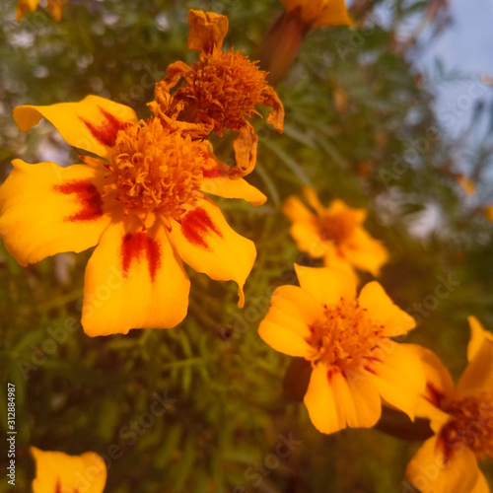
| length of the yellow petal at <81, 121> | 20mm. |
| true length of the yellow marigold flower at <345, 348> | 34mm. |
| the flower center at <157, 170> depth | 114mm. |
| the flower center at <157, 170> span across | 15mm. |
